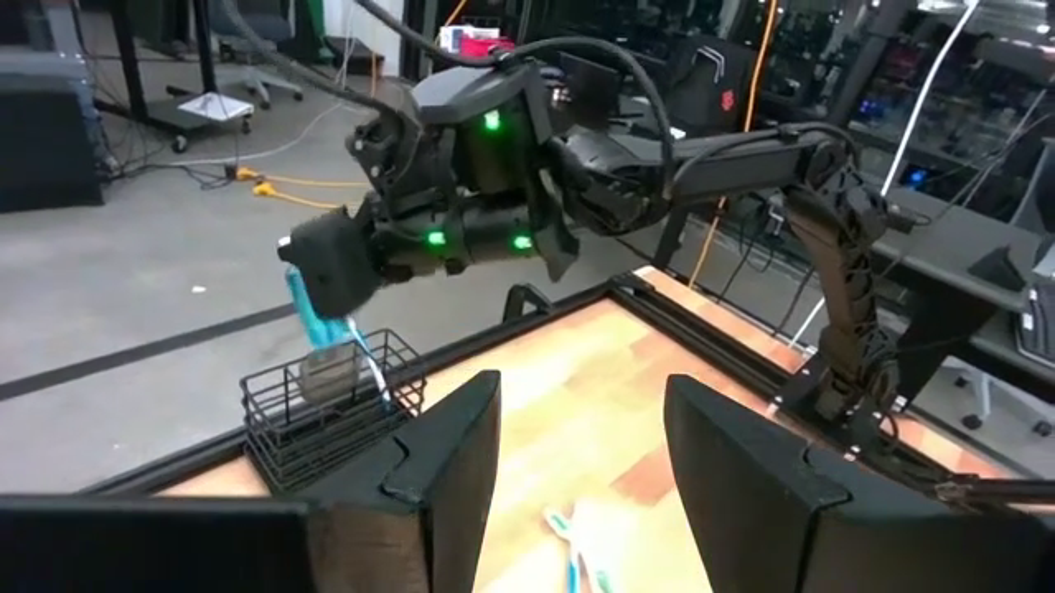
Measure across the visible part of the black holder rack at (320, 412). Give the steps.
Physical size ≈ 20.2 cm
Opposite edges: (245, 442), (424, 379)
Apparent size = √((424 − 245)² + (442 − 379)²) = 190 px
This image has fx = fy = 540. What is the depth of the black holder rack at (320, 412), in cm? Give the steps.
Distance from the camera = focal length × physical size ÷ apparent size = 540 × 20.2 ÷ 190 = 57.4 cm
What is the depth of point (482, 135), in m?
0.310
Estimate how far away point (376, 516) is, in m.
0.045
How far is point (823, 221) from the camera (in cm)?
48.6
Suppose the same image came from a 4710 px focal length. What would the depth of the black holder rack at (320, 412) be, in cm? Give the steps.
Distance from the camera = focal length × physical size ÷ apparent size = 4710 × 20.2 ÷ 190 = 500.7 cm
